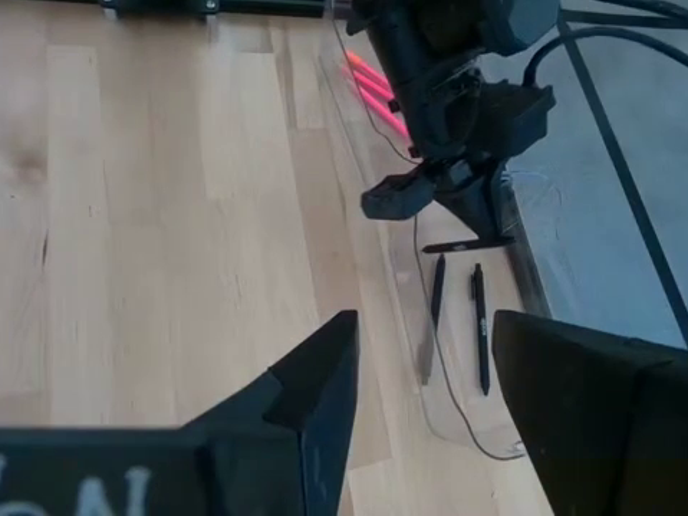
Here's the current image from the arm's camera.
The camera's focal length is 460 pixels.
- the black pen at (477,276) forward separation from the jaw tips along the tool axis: 15.9in
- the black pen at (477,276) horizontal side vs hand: Right
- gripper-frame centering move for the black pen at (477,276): Right by 4.1in; down by 6.2in
